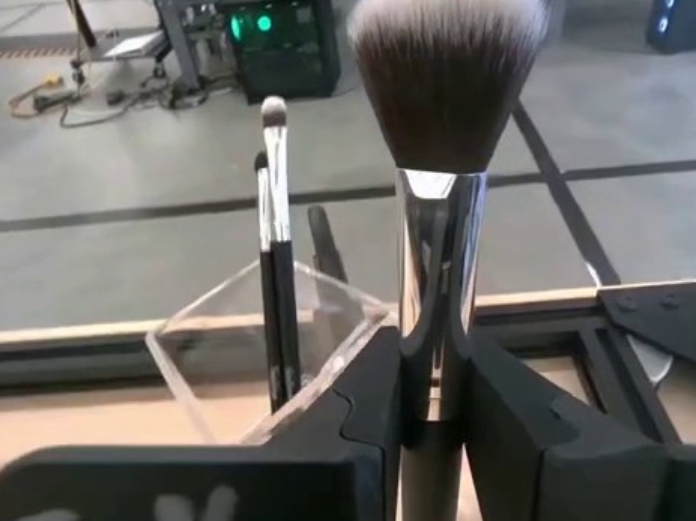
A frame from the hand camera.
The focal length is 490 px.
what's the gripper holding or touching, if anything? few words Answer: large fluffy makeup brush
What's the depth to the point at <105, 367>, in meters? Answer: Roughly 0.24 m.
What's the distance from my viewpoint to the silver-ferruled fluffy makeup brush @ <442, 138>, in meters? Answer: 0.07 m or so.
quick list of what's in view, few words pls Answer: makeup brushes, clear plastic holder, black gripper jaws, cables, computer case with green lights, tiled floor
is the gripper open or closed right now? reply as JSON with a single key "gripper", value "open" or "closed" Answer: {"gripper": "closed"}
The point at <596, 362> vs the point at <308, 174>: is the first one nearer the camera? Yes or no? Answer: Yes
